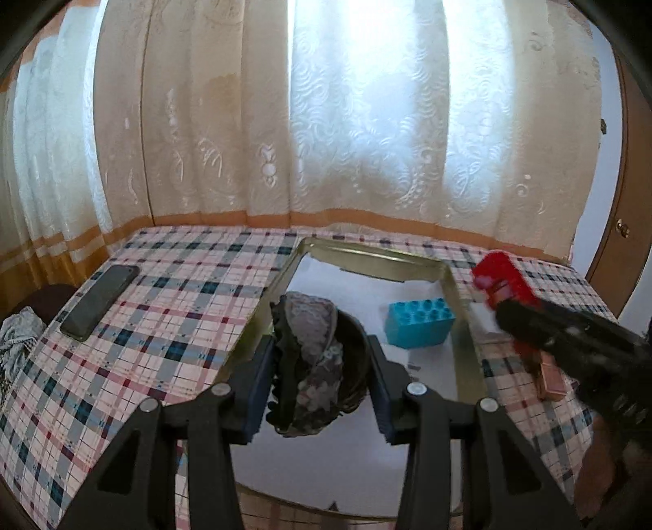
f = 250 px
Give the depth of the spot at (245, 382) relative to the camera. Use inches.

3.3in.

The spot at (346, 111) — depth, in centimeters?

35.5cm.

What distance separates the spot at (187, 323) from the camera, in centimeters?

25.5cm.

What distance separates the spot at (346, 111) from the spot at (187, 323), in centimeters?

40.3cm.

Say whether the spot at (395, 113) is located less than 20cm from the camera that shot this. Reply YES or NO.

NO.

